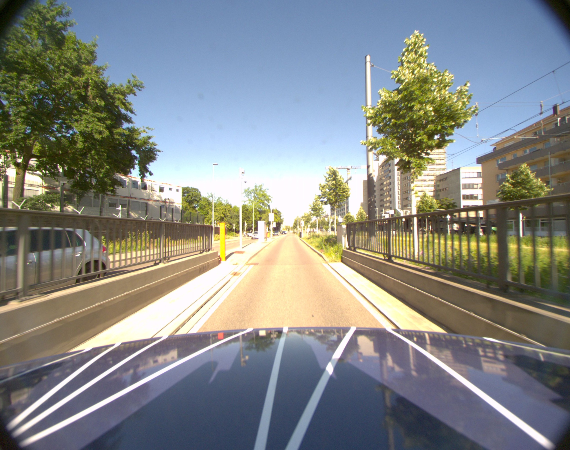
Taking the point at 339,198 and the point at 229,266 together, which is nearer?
the point at 229,266

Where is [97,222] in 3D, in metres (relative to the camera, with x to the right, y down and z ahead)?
(-11.36, -0.26, 12.03)

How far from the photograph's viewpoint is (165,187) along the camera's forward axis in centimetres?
3030

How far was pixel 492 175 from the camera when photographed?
36815 mm

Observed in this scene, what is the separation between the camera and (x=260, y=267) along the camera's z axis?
26.7 ft

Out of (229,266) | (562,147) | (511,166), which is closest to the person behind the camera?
(229,266)

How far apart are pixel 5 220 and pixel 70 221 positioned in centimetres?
245

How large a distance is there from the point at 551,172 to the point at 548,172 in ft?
1.12

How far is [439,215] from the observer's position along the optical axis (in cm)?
5291

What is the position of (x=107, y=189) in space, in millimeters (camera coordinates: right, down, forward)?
(-14801, -3107, 16582)

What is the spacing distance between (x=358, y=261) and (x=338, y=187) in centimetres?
1043

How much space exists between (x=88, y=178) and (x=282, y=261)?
21945mm

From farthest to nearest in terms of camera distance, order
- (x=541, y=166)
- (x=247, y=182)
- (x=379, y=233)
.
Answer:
(x=541, y=166), (x=247, y=182), (x=379, y=233)

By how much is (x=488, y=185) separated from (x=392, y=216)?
99.6 feet

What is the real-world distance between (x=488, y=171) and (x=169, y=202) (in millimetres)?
56767

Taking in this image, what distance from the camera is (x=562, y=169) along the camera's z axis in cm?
2618

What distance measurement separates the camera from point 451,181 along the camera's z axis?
6812 cm

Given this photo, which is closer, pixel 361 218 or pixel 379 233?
pixel 379 233

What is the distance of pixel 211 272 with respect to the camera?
7204mm

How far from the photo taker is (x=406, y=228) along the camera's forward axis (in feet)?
13.0

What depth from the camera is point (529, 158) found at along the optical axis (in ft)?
97.5

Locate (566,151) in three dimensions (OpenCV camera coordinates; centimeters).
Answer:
(3739, -1002, 2668)

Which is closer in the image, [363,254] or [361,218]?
[363,254]
